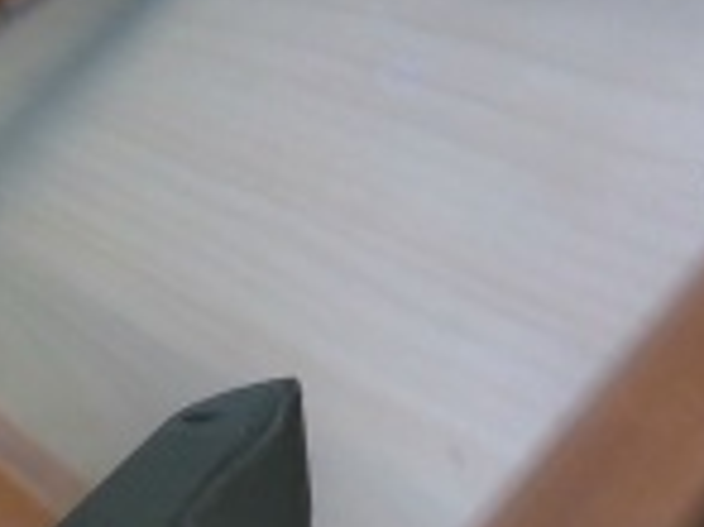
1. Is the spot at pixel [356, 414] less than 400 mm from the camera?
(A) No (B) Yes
B
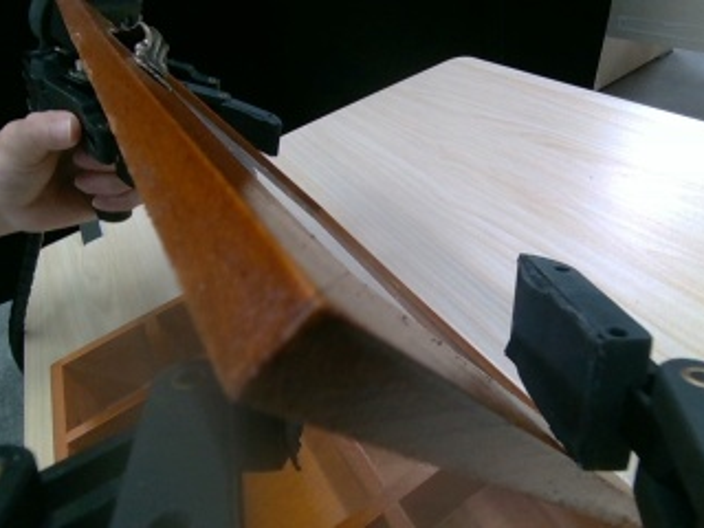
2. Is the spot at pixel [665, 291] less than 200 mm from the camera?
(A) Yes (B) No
B
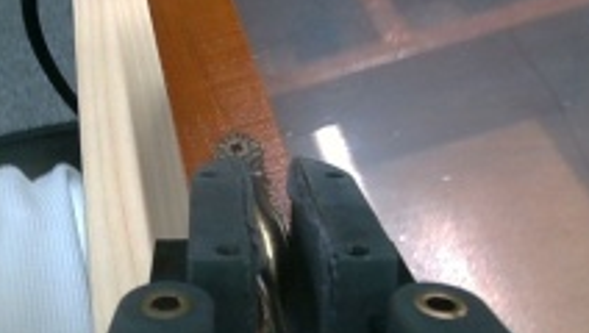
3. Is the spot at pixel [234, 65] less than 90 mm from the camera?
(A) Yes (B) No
B
